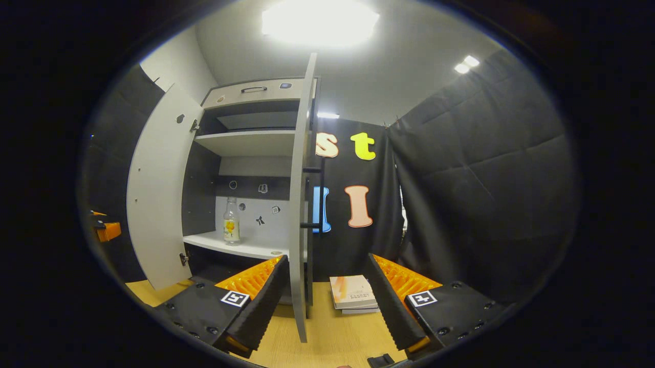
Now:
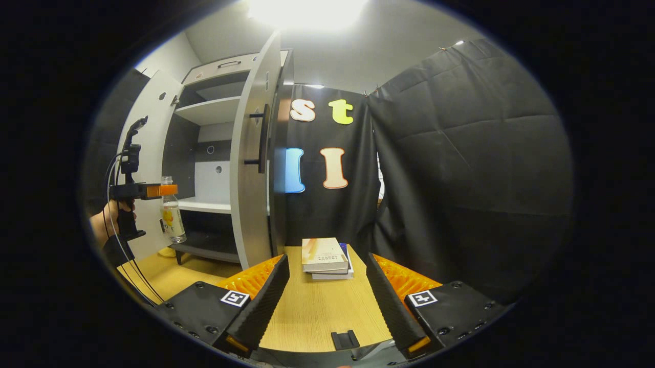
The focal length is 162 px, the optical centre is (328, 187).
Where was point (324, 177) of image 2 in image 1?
[349, 216]
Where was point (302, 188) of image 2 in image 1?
[328, 227]
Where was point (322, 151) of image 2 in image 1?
[347, 189]
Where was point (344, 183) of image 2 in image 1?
[368, 221]
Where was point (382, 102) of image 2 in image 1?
[404, 135]
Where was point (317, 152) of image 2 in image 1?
[341, 190]
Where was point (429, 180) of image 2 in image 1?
[455, 216]
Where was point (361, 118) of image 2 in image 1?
[383, 152]
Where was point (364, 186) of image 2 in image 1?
[388, 224]
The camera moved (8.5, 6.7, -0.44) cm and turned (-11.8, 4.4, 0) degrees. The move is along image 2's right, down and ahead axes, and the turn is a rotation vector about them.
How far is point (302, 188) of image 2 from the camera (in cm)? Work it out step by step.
Match in image 1: (328, 227)
Lens distortion: too large to triangulate
Depth ≈ 93.4 cm
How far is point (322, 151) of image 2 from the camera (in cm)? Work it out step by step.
Match in image 1: (347, 189)
Lens distortion: small
Without the rotation = (347, 189) rotated by (11.8, -4.4, 0) degrees = (335, 155)
Shift in x = 335 - 322 = 13 px
Pixels from centre = 335 - 328 = 7 px
Depth = (focal length × move right - pixels from centre × move ahead) / shift = (162 × 8.5 - 7 × (-0.44)) / 13 = (1377 - (-3.08)) / 13 = 1380.08 / 13 = 106.2 cm
